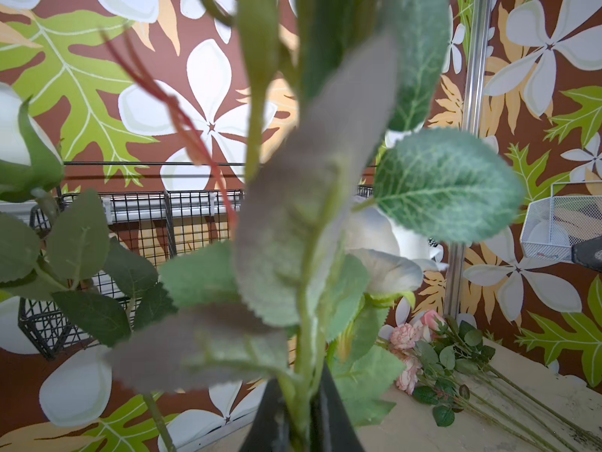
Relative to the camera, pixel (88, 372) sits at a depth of 36.2 centimetres.
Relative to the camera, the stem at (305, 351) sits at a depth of 6.9 centimetres.
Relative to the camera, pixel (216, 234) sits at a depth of 41.9 centimetres.
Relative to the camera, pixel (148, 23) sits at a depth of 32.6 centimetres.
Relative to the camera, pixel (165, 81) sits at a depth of 34.7 centimetres.
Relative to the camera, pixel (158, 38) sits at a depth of 33.5 centimetres.
